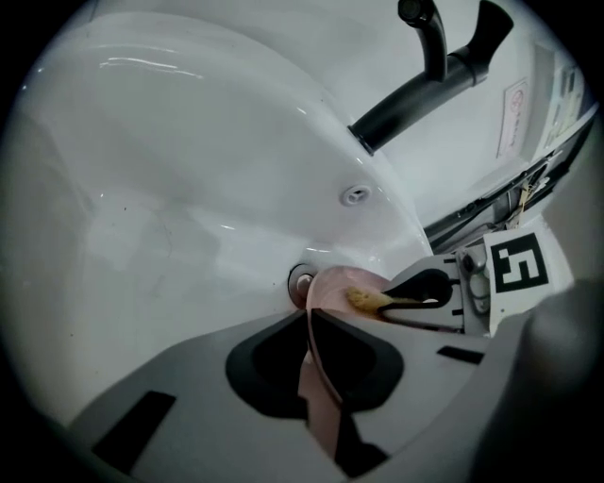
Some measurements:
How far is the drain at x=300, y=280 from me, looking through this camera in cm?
Around 17.1 cm.

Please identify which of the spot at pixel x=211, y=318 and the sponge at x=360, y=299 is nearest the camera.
The spot at pixel x=211, y=318 is closer.

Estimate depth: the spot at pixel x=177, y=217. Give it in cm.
It's 9.3 cm away.

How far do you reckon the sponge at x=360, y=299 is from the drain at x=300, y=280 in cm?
It comes to 8.0 cm.

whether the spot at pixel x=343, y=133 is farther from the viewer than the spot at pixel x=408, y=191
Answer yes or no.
no

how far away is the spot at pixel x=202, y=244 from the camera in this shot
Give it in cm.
It's about 10.5 cm away.

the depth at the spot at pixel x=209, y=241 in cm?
It's about 11.0 cm away.

